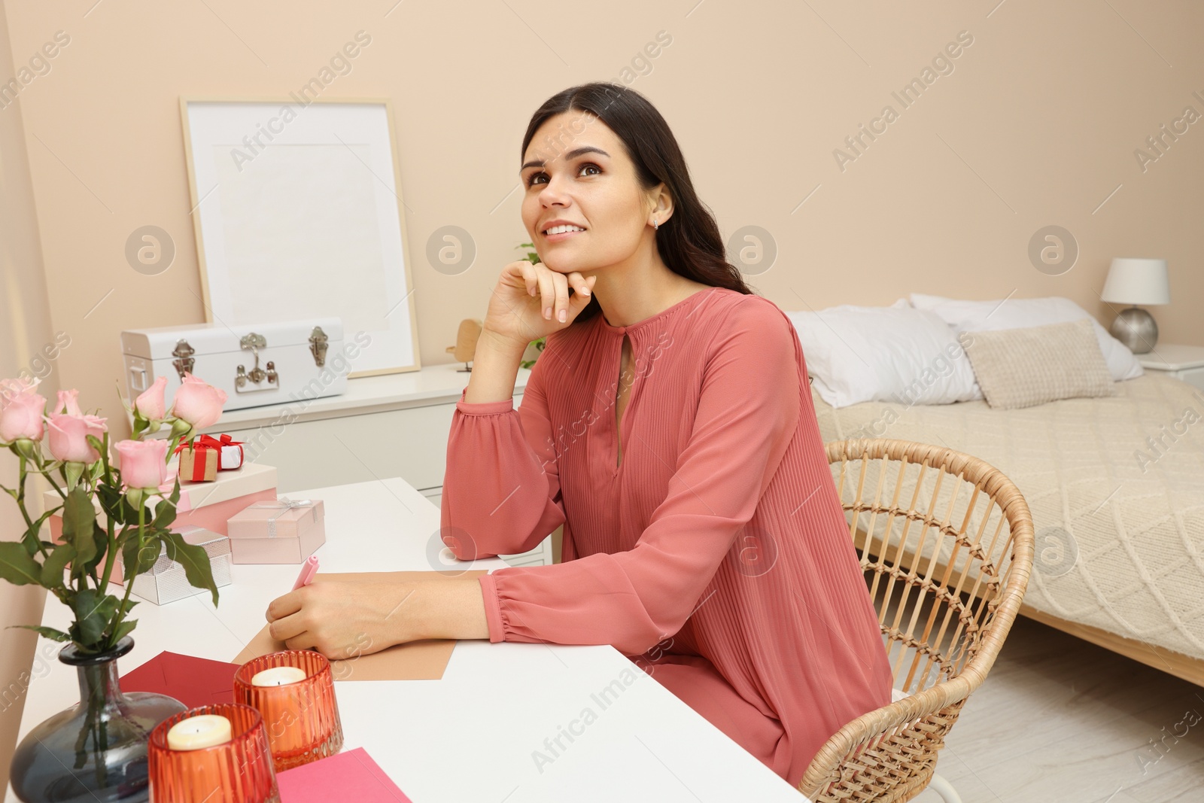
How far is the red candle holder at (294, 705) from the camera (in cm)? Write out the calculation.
Edge pixels: (272, 653), (307, 763)
Physical size ≈ 9.3 cm
Apparent size = √((307 - 272)² + (763 - 653)²) = 115 px
Focal length ≈ 870 px
Depth = focal length · physical size / apparent size = 870 · 9.3 / 115 = 70.4 cm
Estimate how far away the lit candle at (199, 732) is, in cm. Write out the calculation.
Edge pixels: (166, 737), (231, 726)
Physical size ≈ 4.4 cm
Apparent size = √((231 - 166)² + (737 - 726)²) = 66 px
Depth = focal length · physical size / apparent size = 870 · 4.4 / 66 = 58.0 cm
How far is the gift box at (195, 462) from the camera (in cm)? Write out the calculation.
Edge pixels: (178, 463), (218, 463)
Physical size ≈ 5.6 cm
Apparent size = 218 - 178 = 40 px
Depth = focal length · physical size / apparent size = 870 · 5.6 / 40 = 121.8 cm
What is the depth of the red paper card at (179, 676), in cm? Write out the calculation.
Edge pixels: (119, 679), (233, 699)
Physical size ≈ 11.4 cm
Apparent size = √((233 - 119)² + (699 - 679)²) = 116 px
Depth = focal length · physical size / apparent size = 870 · 11.4 / 116 = 85.5 cm
